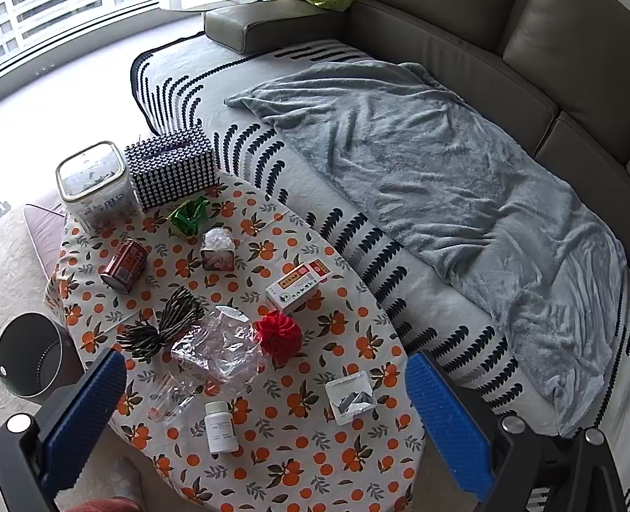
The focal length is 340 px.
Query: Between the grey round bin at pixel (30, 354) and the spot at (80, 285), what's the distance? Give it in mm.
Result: 416 mm
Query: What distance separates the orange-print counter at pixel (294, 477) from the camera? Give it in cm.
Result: 46.9 cm
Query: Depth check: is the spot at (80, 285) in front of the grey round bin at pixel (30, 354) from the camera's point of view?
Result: yes
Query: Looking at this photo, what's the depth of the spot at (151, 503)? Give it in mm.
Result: 666 mm
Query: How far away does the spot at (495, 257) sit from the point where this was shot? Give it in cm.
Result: 73.3 cm
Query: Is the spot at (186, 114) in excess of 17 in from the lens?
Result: yes
